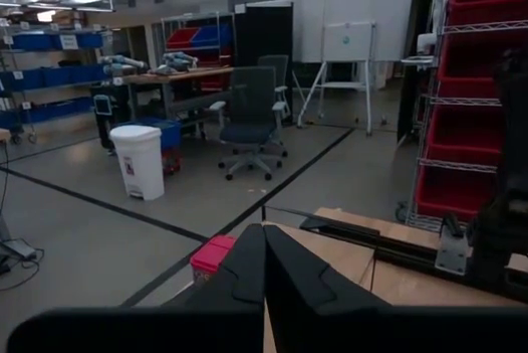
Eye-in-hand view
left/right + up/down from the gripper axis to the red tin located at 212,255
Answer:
0.037m left, 0.148m down
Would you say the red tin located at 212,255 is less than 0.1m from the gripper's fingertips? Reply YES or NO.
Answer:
NO
